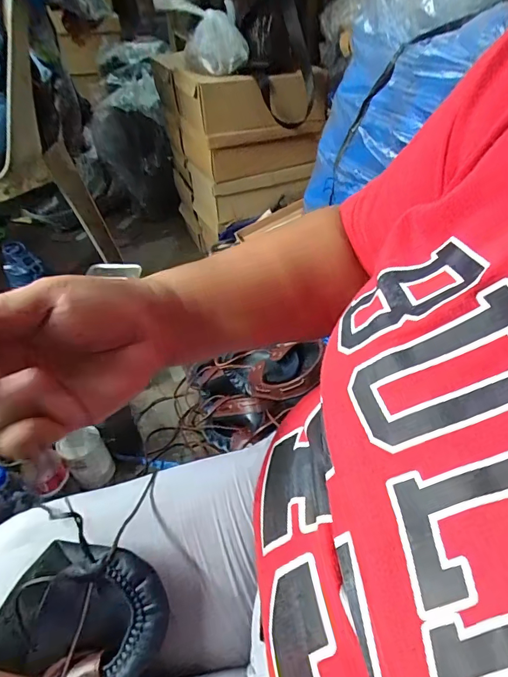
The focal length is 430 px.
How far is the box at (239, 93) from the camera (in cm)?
100.5
